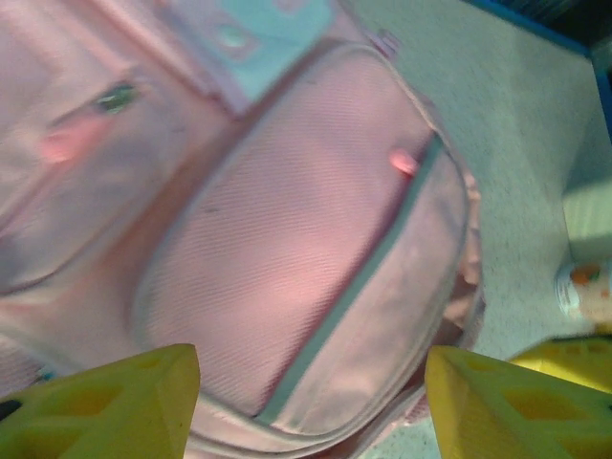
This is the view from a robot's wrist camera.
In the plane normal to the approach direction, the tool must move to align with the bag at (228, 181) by 4cm left and 1cm up.
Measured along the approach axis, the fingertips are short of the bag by 10cm.
